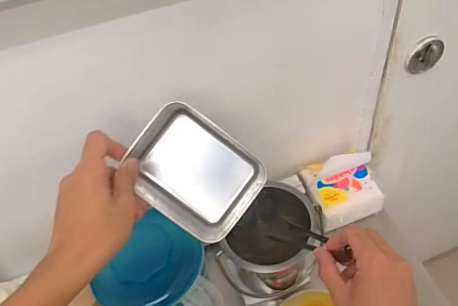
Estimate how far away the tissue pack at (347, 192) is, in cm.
67.1
